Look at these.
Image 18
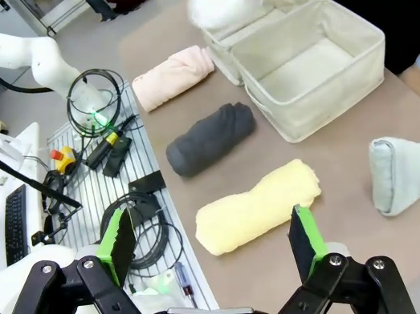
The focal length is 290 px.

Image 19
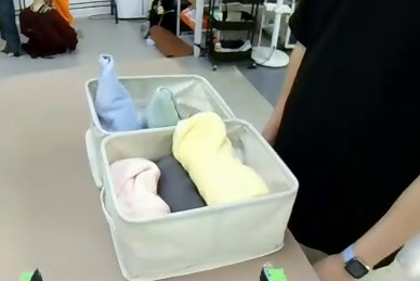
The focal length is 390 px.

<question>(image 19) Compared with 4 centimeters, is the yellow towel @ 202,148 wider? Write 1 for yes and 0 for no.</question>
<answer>1</answer>
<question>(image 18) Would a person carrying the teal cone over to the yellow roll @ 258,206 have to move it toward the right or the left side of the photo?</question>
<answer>Left</answer>
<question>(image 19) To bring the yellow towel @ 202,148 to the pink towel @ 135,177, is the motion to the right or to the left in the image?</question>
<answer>Left</answer>
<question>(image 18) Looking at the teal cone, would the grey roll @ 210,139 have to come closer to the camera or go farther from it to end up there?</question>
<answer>Closer</answer>
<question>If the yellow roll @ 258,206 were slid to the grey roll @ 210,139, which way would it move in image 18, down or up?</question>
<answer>Up</answer>
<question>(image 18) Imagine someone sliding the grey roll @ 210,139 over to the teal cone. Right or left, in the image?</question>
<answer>Right</answer>
